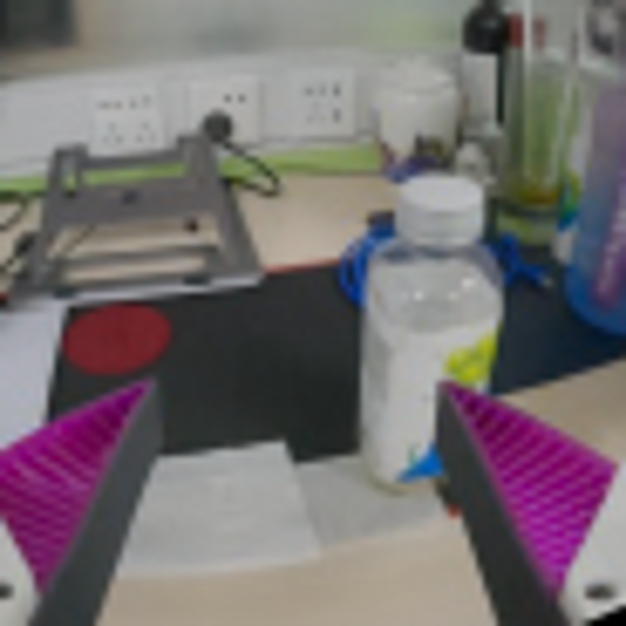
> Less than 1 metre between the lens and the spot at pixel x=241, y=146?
Yes
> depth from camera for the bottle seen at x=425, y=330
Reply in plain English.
The depth is 0.250 metres.
